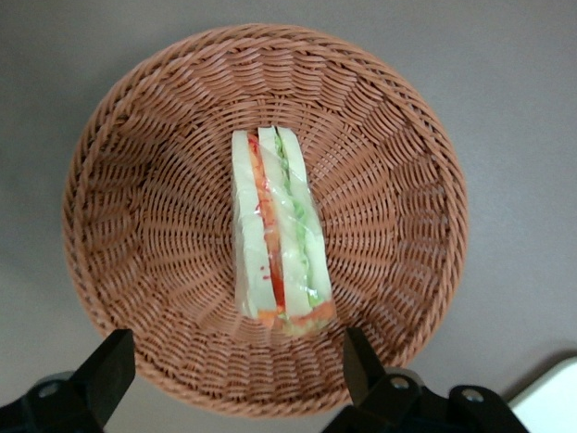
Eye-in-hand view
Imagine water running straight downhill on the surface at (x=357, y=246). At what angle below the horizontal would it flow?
9 degrees
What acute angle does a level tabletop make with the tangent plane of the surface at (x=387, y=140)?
63 degrees
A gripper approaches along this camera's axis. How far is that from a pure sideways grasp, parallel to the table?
77 degrees
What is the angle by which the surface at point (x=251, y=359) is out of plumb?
32 degrees
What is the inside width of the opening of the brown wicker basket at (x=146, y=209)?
27.3 cm
